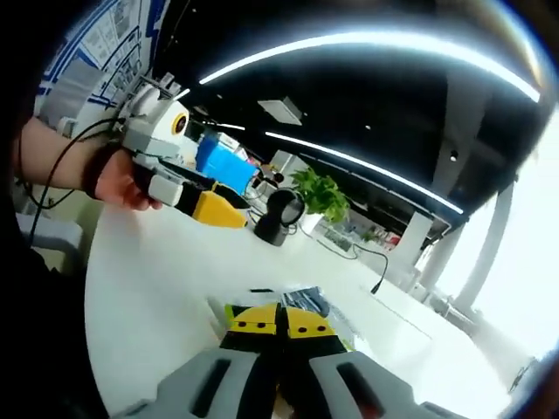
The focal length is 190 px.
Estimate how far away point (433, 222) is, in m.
4.22
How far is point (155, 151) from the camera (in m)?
0.15
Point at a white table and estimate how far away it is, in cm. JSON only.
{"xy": [148, 288], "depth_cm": 11.2}
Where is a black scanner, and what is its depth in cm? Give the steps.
Location: (278, 218)
Endpoints: (267, 208), (292, 224)
Size in the image = sqrt((292 - 267)^2 + (224 - 208)^2) = 30 px
Actual size: about 7.3 cm
Depth = focal length * actual size / size in the image = 190 * 7.3 / 30 = 46.2 cm
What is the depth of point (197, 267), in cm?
18.7
